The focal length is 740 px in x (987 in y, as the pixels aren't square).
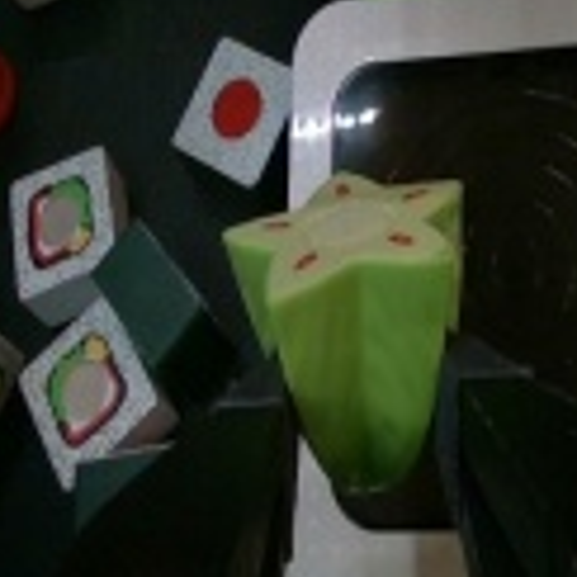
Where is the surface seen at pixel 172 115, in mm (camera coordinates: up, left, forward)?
(47, 42, 272)

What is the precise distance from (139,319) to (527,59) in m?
0.125

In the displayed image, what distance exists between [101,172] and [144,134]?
3.2cm

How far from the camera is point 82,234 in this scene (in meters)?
0.241

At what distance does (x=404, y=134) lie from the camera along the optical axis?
0.710 feet

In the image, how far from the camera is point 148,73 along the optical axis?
28.0 cm

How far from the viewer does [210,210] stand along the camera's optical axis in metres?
0.259

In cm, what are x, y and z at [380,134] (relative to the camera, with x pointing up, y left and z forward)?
(3.4, -2.7, 21.8)

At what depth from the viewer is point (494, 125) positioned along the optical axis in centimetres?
21.1

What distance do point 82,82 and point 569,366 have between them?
194mm

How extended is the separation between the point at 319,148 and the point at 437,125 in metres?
0.035

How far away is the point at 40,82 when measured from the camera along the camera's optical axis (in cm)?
29.1

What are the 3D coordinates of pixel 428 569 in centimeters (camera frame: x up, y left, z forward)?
(-5.2, -3.4, 18.2)

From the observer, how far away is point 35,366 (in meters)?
0.232

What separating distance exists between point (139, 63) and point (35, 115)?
0.043 m

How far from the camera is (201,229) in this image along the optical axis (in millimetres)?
258

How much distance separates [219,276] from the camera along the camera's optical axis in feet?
0.826
